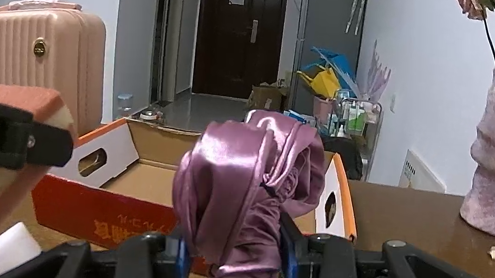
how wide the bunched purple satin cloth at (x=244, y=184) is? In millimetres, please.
37 millimetres.
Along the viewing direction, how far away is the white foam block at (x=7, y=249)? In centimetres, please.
22.2 centimetres.
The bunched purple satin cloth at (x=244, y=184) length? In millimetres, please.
57 millimetres.
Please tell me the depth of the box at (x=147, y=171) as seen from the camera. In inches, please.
20.1 inches.
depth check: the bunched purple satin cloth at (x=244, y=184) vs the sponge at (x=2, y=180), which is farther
The sponge.
